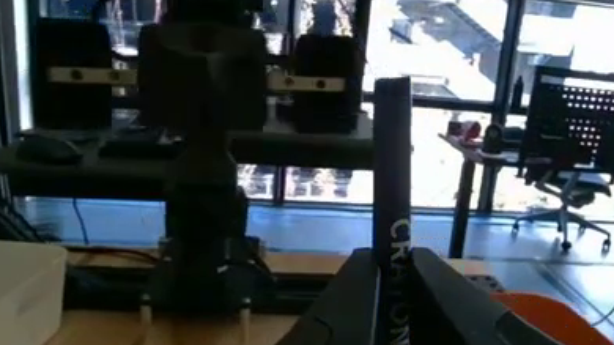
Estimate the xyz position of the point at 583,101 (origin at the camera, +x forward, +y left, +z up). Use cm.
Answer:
(216.1, -122.2, 31.3)

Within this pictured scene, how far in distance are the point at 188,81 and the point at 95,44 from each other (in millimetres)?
54

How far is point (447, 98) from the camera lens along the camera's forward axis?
140.98 inches

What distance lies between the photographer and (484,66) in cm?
354.1

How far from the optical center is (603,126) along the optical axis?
2172 millimetres

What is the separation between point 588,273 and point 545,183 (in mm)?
723

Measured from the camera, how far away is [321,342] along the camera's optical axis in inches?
2.59

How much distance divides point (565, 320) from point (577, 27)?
369.6cm

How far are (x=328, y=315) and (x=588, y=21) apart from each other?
415.1cm

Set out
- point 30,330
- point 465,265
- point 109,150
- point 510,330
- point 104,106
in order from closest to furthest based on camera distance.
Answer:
point 510,330 < point 104,106 < point 30,330 < point 465,265 < point 109,150

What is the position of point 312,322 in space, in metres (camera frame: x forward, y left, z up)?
(0.072, -0.001, -0.021)

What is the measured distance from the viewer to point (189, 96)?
306 millimetres

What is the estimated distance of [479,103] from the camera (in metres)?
3.603

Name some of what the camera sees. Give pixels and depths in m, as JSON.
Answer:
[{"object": "dark crayon stick", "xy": [389, 300], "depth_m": 0.096}]

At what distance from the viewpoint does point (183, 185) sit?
21.64 inches

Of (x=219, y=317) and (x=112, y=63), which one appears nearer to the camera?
(x=112, y=63)

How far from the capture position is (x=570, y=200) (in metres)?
3.409

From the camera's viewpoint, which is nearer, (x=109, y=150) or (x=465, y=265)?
(x=465, y=265)
